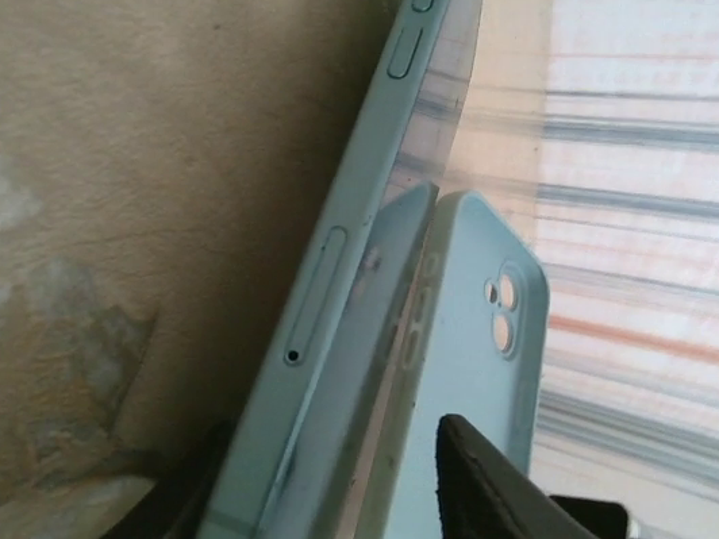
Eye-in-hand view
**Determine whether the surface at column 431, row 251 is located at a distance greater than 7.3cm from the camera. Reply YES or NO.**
YES

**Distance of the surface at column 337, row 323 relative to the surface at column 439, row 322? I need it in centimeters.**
Approx. 9.2cm

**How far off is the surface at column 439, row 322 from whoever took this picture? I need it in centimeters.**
Approx. 16.8cm

